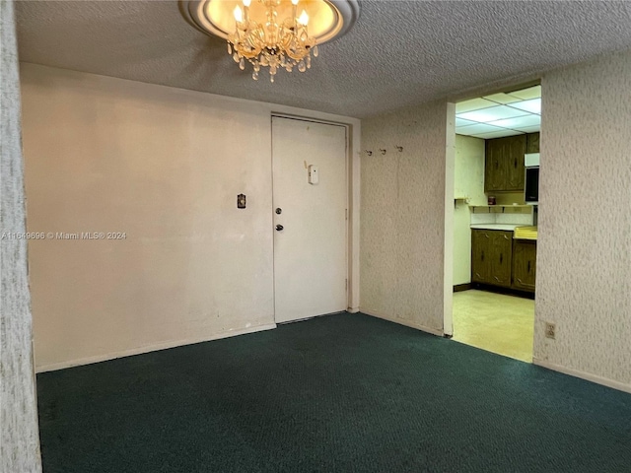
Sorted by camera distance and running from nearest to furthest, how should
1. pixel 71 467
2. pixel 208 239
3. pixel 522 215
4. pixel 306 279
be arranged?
pixel 71 467 < pixel 208 239 < pixel 306 279 < pixel 522 215

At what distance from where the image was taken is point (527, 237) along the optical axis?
16.8ft

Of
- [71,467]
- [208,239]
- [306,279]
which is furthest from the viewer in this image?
[306,279]

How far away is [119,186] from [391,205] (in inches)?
101

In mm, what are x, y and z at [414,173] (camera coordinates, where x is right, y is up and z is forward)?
(985, 623, 3918)

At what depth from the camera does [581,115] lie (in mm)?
2684

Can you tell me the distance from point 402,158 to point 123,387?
315cm

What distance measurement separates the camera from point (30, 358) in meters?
0.85

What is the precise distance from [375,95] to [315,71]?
800 mm

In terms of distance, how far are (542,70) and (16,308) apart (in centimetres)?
330

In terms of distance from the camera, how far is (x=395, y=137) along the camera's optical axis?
4.09m

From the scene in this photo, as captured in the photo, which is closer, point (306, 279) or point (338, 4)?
point (338, 4)

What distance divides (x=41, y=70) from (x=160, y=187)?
1118mm

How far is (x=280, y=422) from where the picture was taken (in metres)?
2.18

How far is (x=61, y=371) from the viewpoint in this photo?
2877 millimetres

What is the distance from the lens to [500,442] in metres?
1.97

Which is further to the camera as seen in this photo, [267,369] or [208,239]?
[208,239]

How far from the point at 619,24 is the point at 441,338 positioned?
8.53 ft

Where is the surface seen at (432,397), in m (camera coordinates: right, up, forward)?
(0.73, -1.01, 2.46)

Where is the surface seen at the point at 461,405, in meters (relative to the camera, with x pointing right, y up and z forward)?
(0.88, -1.01, 2.36)

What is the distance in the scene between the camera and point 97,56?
2.62m

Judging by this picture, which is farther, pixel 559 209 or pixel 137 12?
pixel 559 209

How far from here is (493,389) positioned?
2.56m
